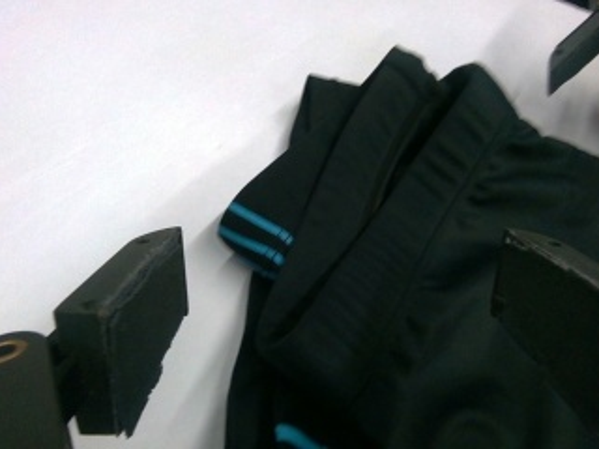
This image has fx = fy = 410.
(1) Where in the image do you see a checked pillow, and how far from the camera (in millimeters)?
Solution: I can't find the checked pillow in this picture.
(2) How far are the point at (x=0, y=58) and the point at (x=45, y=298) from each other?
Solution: About 151 millimeters
